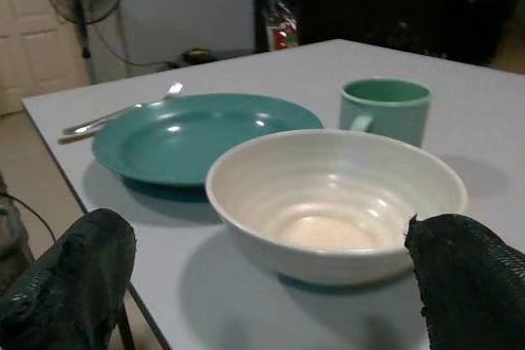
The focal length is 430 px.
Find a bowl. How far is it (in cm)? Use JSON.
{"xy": [333, 199], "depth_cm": 31.7}
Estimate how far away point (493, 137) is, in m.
0.468
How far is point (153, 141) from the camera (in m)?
0.465
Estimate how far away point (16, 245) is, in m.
0.786
